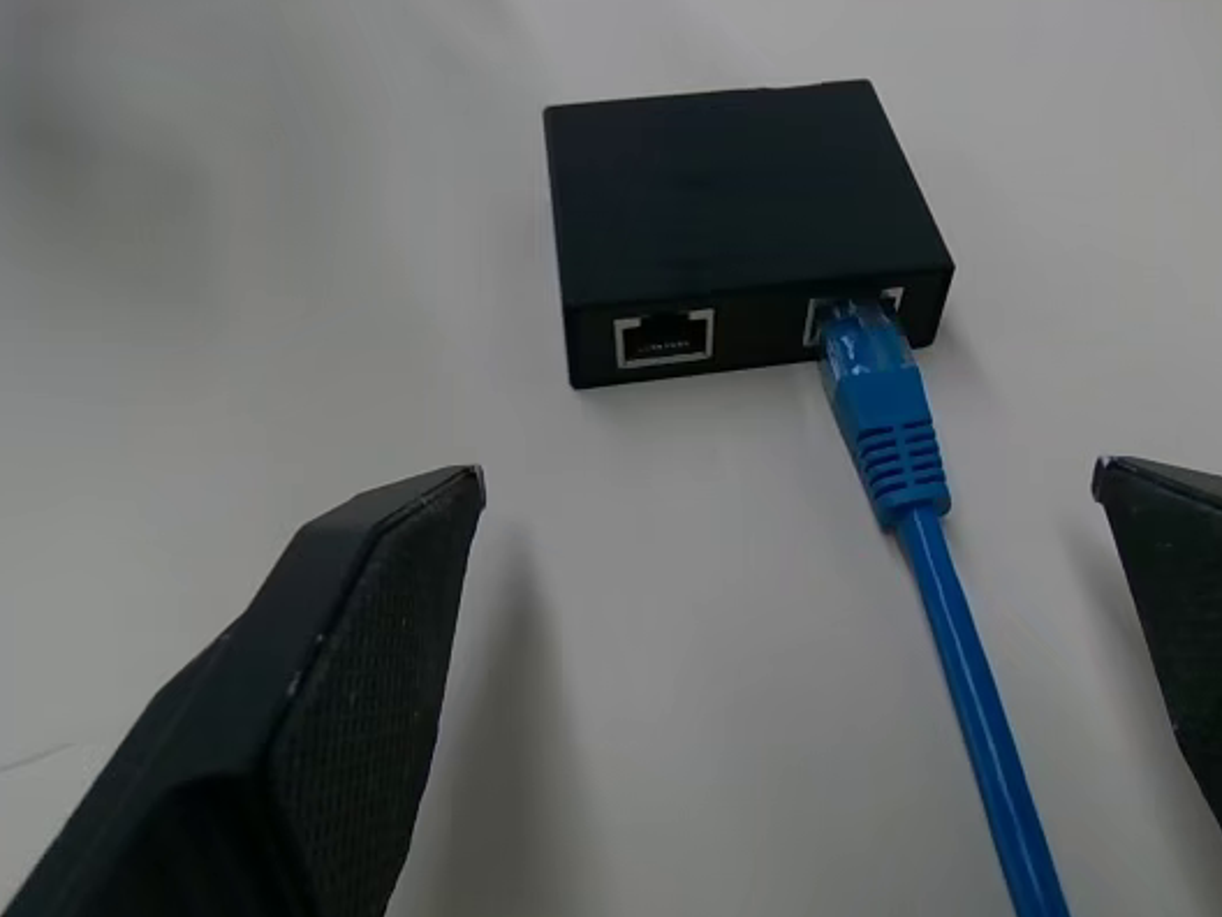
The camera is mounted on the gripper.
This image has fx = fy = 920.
the small black box, width
Answer in centimeters. around 5.4 cm
Please report the distance between the lens and the small black box. Answer in centimeters. around 13.2 cm
